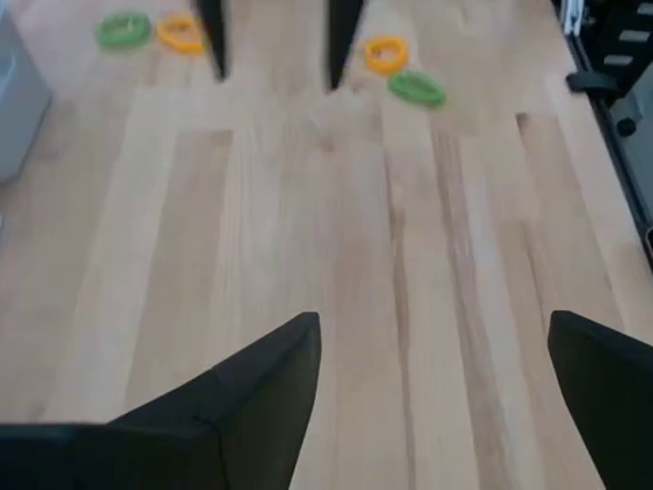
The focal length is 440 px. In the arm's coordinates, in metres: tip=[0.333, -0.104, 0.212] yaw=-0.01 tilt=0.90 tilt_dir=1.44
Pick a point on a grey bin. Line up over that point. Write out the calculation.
Grey bin: pixel (0, 95)
Spot straight below the gripper: (358, 443)
Error right in the picture ≈ -0.284 m
Error up in the picture ≈ 0.230 m
Picture right, in the arm's axes = (cos(yaw), sin(yaw)) = (cos(-0.01), sin(-0.01)) = (1.000, -0.010)
Picture up, in the arm's axes = (-sin(yaw), cos(yaw)) = (0.010, 1.000)
Move = error right × picture right + error up × picture up = -0.284 × (1.000, -0.010) + 0.230 × (0.010, 1.000) = (-0.282, 0.233) m
Goal = tip + move = (0.333, -0.104) + (-0.282, 0.233) = (0.051, 0.129) m
Distance to move = √((-0.282)² + 0.233²) = 0.366 m
Already lined up (within 0.02 m)? 0.366 ≥ 0.02, so no
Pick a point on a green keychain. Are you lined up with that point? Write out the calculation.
Green keychain: pixel (415, 87)
Spot straight below the gripper: (358, 443)
Error right in the picture ≈ 0.046 m
Error up in the picture ≈ 0.335 m
Picture right, in the arm's axes = (cos(yaw), sin(yaw)) = (cos(-0.01), sin(-0.01)) = (1.000, -0.010)
Picture up, in the arm's axes = (-sin(yaw), cos(yaw)) = (0.010, 1.000)
Move = error right × picture right + error up × picture up = 0.046 × (1.000, -0.010) + 0.335 × (0.010, 1.000) = (0.049, 0.335) m
Goal = tip + move = (0.333, -0.104) + (0.049, 0.335) = (0.382, 0.231) m
Distance to move = √(0.049² + 0.335²) = 0.339 m
Lined up (within 0.02 m)? 0.339 ≥ 0.02, so no
